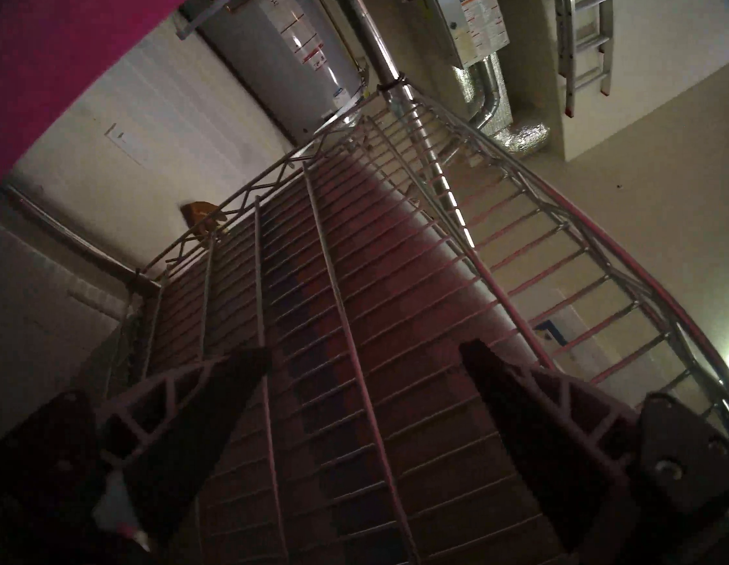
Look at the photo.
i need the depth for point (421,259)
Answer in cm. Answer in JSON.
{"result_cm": 21.9}
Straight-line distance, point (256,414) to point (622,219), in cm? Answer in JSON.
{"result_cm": 262.1}
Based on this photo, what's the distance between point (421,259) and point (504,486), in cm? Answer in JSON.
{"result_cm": 14.2}
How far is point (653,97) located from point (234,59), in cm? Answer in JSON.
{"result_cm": 323.6}
